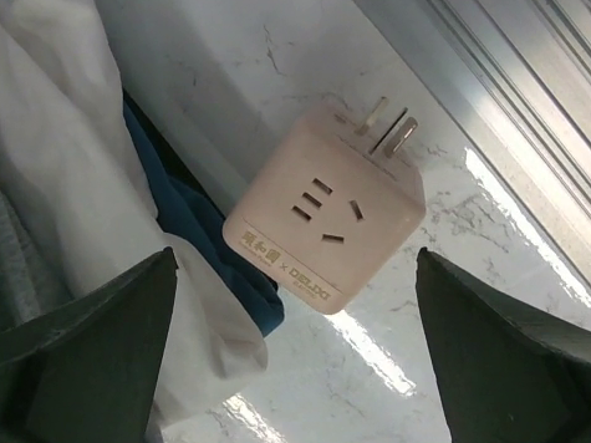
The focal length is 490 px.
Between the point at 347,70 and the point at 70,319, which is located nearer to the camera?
the point at 70,319

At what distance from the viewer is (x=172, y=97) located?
8.95 inches

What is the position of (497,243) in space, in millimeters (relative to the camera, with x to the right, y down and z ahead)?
(92, 10, 221)

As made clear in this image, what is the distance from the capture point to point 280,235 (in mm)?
178

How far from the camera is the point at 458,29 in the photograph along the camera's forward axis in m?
0.203

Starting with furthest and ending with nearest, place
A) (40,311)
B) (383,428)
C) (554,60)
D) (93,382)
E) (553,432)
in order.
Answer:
(383,428), (554,60), (40,311), (93,382), (553,432)

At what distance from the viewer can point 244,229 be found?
18.1 cm

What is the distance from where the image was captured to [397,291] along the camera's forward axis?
240mm

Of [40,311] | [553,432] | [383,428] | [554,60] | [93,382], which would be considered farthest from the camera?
[383,428]

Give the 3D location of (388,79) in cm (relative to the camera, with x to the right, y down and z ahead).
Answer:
(4.0, -6.1, 20.6)

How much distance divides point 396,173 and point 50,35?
139 mm

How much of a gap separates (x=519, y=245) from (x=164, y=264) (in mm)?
160

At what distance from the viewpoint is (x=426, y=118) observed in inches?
8.19

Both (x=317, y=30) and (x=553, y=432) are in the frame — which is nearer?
(x=553, y=432)

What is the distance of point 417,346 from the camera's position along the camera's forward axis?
0.814 ft

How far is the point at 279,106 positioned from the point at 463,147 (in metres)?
0.083

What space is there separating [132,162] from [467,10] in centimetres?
15.3

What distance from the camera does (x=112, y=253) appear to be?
0.178 m

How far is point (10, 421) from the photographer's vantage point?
0.221 feet

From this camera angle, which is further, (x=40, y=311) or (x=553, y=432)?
(x=40, y=311)

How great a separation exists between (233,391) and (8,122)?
0.411ft

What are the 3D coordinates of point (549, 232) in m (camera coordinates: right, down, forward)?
(0.115, 0.005, 0.219)

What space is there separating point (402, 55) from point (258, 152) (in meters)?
0.078
